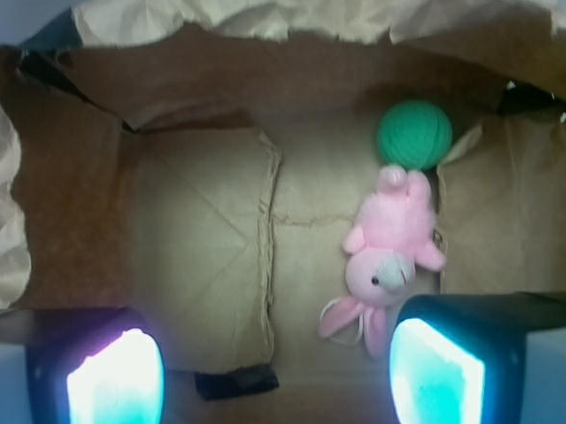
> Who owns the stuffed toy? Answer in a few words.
The photo can't tell.
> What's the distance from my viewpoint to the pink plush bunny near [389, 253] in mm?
It's roughly 167 millimeters from the lens.
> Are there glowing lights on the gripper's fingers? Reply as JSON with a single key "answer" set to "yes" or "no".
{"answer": "yes"}
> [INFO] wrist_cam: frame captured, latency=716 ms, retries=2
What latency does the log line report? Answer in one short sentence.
The log line reports a latency of 716 ms.
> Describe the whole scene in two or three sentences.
The camera looks down into a brown, creased paper or cardboard container with crumpled edges. A pink plush bunny lies inside next to a green ball. Two dark gripper fingers with brightly glowing pads reach in from the bottom of the view.
